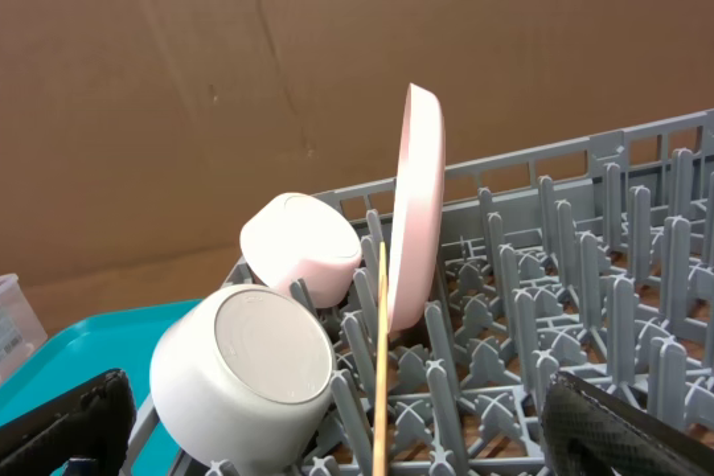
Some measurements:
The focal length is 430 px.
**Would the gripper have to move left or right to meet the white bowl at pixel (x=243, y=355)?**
Left.

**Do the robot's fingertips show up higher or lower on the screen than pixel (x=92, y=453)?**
Higher.

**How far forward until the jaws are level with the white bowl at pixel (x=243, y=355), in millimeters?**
Roughly 119 millimeters.

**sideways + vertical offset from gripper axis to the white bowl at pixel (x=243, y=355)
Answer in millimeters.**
Left: 52 millimeters / down: 89 millimeters.

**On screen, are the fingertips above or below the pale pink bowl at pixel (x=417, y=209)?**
Below.

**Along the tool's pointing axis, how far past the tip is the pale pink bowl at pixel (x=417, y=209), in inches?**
Roughly 6.0 inches.

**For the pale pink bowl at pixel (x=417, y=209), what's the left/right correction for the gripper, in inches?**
Right: 1.7 inches.

